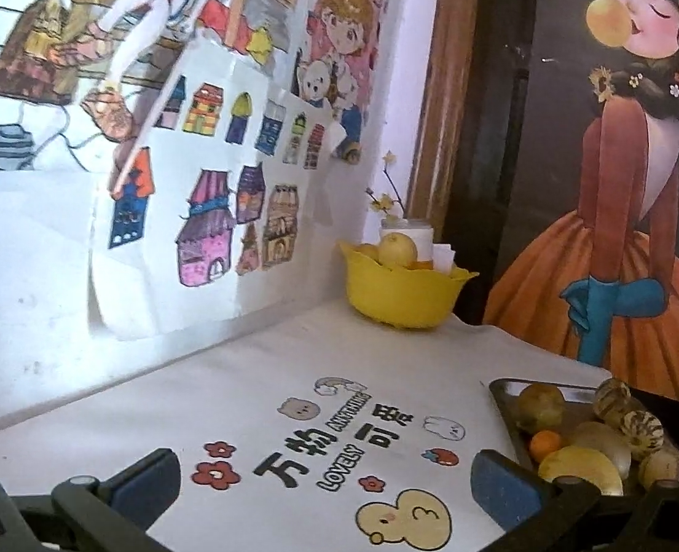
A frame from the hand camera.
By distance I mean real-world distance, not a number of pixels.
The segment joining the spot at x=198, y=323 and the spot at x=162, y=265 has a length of 7.6 cm.
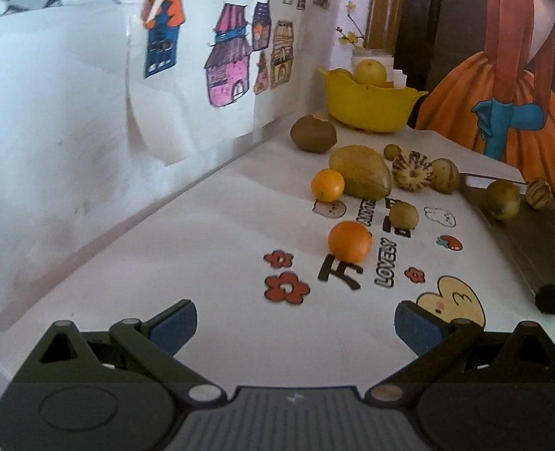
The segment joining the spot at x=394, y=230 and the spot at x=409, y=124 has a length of 72.0 cm.
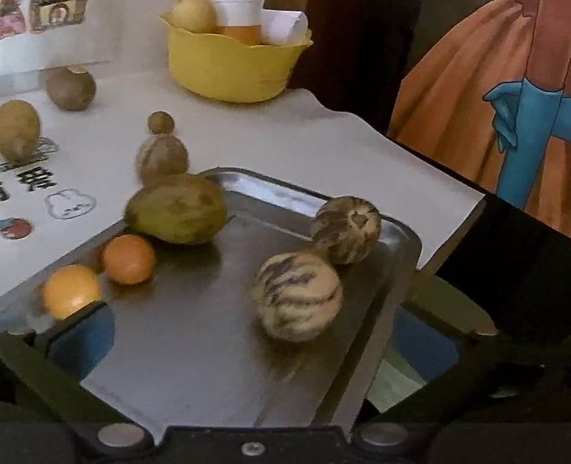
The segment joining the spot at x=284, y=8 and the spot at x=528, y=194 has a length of 52.4 cm.
